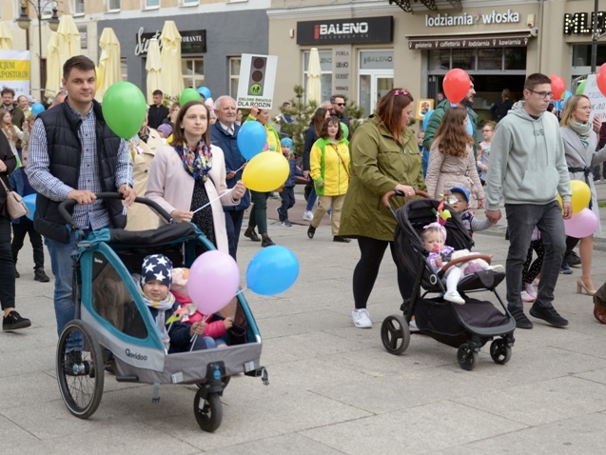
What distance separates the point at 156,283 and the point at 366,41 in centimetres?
2478

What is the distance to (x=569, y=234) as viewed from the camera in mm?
9576

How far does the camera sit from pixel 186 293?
5.91 metres

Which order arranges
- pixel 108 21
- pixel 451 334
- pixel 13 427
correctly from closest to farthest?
pixel 13 427 < pixel 451 334 < pixel 108 21

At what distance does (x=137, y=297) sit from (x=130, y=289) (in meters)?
0.07

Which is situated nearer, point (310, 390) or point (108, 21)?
point (310, 390)

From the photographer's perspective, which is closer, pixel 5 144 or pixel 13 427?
pixel 13 427

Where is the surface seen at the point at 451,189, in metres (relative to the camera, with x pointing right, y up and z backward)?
(1.33, 0.34, -9.07)

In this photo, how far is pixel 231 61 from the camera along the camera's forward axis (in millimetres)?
34932

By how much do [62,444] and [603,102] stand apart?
8970 mm

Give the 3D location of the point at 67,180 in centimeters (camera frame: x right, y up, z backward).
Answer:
(-147, 29, -633)

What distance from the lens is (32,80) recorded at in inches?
1677

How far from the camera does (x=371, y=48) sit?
2996cm

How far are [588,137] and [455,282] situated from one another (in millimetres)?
3685

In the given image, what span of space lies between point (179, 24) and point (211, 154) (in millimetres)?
30283

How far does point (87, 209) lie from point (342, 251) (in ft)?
20.7

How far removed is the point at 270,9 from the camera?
108ft

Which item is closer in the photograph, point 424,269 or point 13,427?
point 13,427

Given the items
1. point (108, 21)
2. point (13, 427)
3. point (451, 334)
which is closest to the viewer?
point (13, 427)

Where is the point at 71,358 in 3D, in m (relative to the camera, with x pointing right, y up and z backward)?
(-1.35, -0.76, -5.92)

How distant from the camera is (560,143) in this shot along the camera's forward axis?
8.18 metres

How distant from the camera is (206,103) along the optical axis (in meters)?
14.2

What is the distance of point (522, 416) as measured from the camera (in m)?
5.81
